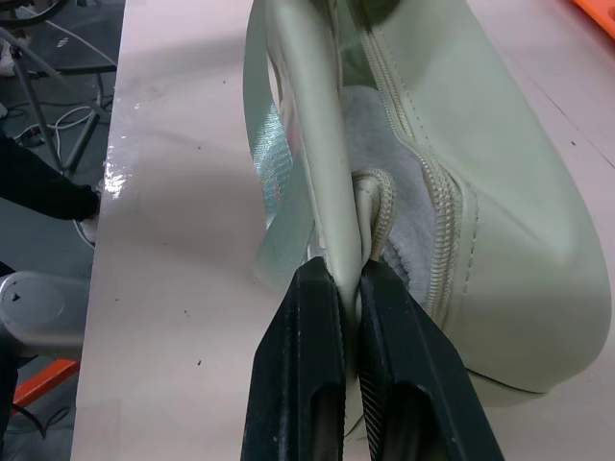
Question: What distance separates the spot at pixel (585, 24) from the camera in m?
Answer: 0.376m

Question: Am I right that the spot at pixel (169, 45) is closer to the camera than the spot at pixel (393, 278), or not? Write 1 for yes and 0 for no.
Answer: 0

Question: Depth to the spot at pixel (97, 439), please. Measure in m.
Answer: 0.195m

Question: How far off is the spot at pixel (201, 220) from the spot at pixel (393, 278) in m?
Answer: 0.213m

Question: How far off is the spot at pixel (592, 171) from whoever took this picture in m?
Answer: 0.272m

